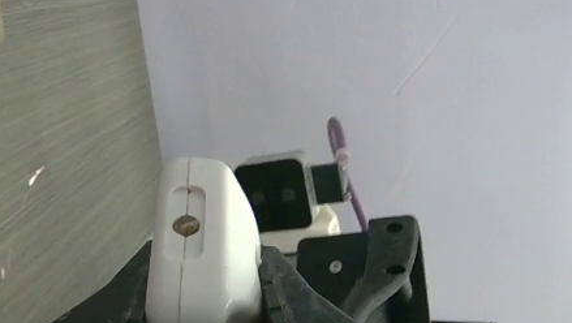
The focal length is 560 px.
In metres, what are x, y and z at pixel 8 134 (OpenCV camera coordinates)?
(-0.221, -0.022, 0.425)

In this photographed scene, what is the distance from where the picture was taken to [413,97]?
2.334 feet

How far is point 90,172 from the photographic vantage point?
55.5 centimetres

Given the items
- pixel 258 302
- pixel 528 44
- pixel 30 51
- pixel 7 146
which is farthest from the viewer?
pixel 528 44

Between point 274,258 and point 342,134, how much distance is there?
1.987 feet

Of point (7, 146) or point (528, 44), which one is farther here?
point (528, 44)

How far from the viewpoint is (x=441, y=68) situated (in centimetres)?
69.7

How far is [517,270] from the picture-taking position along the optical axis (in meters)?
0.772

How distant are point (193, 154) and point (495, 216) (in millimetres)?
401

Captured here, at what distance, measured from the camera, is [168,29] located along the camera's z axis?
71.2 cm

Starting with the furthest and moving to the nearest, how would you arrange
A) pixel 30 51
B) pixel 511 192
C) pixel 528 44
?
pixel 511 192 → pixel 528 44 → pixel 30 51

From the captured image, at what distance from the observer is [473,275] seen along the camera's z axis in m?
0.779

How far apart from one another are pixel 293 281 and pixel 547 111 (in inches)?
26.38

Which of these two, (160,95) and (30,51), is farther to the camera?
(160,95)

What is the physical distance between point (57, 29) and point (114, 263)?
252 millimetres

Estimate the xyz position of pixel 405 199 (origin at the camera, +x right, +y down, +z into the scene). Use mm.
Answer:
(153, 51, 755)

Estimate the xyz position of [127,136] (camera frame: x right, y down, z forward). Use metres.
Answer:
(-0.187, -0.030, 0.644)

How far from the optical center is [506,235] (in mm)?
757

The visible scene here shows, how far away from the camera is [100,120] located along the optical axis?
582mm

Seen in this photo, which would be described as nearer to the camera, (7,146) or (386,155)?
(7,146)

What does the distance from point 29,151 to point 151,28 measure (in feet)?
1.017

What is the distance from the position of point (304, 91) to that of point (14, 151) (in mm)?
385

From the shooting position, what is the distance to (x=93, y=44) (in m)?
0.572
